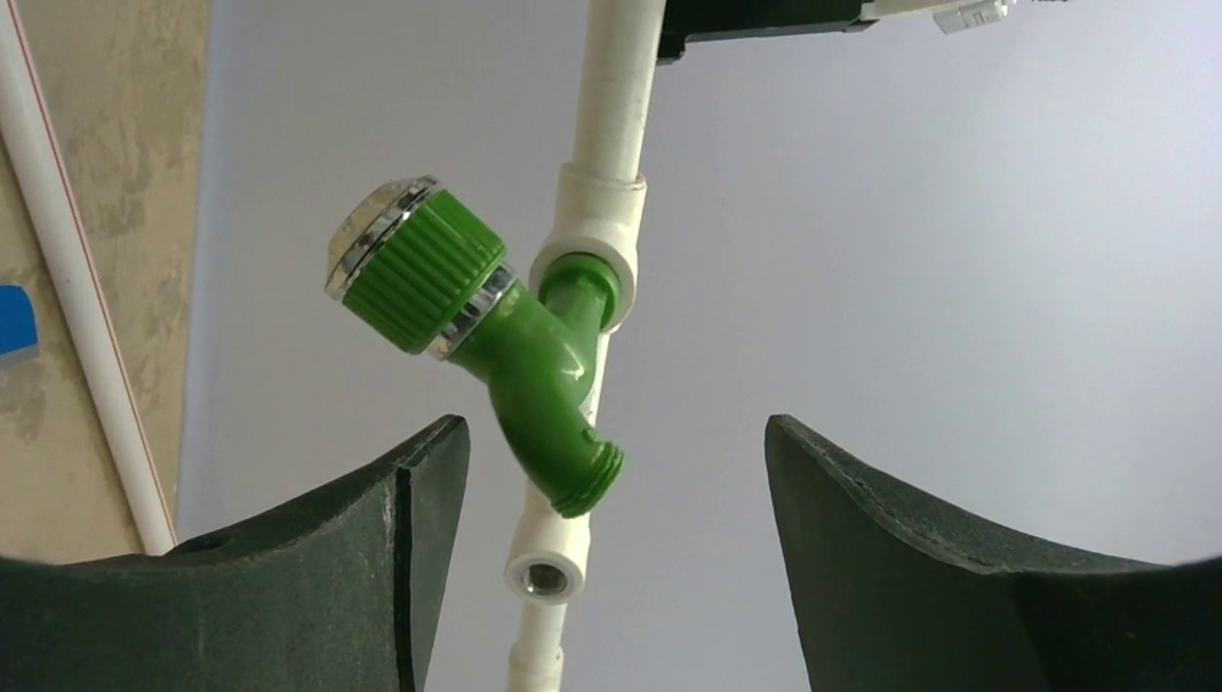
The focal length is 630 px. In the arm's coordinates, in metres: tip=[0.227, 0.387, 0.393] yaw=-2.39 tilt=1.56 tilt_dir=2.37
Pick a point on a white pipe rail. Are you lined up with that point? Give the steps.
White pipe rail: at (600, 191)
Spot straight below the gripper: (559, 415)
Gap right in the picture ≈ -0.009 m, after correcting for the viewing angle (in raw pixels, the point is right of the landing spot)
Gap up in the picture ≈ -0.108 m, after correcting for the viewing angle (in raw pixels, the point is above the landing spot)
Picture right, in the arm's axes = (cos(yaw), sin(yaw)) = (cos(-2.39), sin(-2.39)) = (-0.731, -0.683)
Picture up, in the arm's axes = (-sin(yaw), cos(yaw)) = (0.683, -0.731)
Move = gap right × picture right + gap up × picture up = -0.009 × (-0.731, -0.683) + (-0.108) × (0.683, -0.731) = (-0.067, 0.085) m
Goal = tip + move = (0.227, 0.387) + (-0.067, 0.085) = (0.160, 0.472) m
Length of the move = √((-0.067)² + 0.085²) = 0.108 m
Lined up (within 0.02 m)? 0.108 ≥ 0.02, so no
